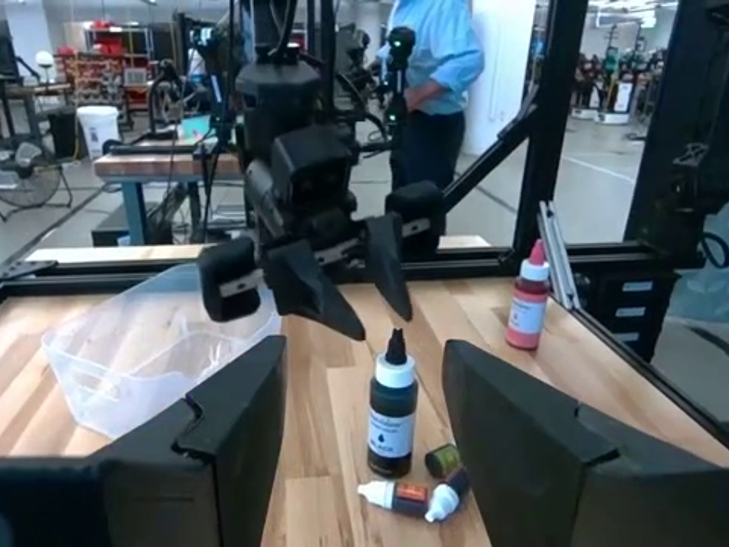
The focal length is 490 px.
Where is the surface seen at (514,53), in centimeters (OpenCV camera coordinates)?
(114.3, -168.8, 386.9)

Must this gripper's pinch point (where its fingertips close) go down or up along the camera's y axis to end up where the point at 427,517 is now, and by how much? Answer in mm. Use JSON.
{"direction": "down", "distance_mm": 146}

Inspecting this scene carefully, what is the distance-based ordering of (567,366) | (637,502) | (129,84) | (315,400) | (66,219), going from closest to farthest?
1. (637,502)
2. (315,400)
3. (567,366)
4. (66,219)
5. (129,84)

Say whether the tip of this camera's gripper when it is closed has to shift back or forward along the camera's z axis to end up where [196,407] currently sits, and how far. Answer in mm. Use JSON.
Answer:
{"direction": "back", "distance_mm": 39}

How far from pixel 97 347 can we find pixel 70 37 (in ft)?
16.35

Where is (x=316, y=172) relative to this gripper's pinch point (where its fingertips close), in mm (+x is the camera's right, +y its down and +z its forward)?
(-35, -89, 226)

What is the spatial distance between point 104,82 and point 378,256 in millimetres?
5103

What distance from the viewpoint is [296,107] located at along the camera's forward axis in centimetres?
36.9

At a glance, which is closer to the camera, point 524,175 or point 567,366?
point 567,366

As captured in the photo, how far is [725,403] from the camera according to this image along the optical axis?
198.0 cm

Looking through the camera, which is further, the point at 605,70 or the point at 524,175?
the point at 605,70

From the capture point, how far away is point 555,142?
670mm

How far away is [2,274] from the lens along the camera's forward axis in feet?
2.12

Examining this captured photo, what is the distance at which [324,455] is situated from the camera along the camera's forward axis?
0.40m

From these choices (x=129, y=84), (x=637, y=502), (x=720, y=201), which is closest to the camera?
(x=637, y=502)

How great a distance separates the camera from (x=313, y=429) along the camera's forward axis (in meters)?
0.43

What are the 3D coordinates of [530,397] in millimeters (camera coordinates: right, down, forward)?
(25, 19, 77)

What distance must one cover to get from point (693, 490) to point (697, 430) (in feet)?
1.62

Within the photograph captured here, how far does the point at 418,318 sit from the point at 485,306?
0.321 ft

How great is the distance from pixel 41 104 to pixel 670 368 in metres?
5.33

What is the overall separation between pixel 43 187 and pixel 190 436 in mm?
4772

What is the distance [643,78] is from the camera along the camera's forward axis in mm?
4610

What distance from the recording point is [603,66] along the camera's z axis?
4.62m

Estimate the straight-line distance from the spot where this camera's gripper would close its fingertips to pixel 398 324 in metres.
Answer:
0.50

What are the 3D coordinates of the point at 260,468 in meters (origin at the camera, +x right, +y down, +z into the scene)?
(-0.018, 0.033, 0.081)

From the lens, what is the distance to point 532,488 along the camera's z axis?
71 millimetres
